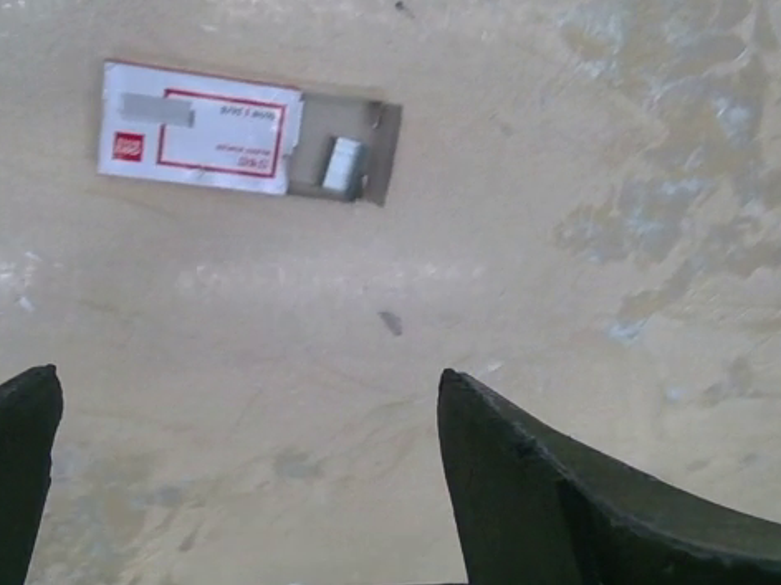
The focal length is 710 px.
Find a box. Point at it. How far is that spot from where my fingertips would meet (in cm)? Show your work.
Where the fingertips would meet: pixel (249, 384), depth ≈ 14.8 cm
Box: pixel (201, 129), depth ≈ 25.0 cm
Ahead = object depth - fingertip depth = 25.0 - 14.8 = 10.2 cm
Right of the fingertips ≈ -2.2 cm
Down from the fingertips ≈ -7.3 cm
Total distance = √(ahead² + right² + down²) = √(10.2² + (-2.2)² + (-7.3)²) = 12.7 cm
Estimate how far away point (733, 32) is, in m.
0.285
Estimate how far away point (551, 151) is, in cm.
28.8
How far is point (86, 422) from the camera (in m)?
0.292
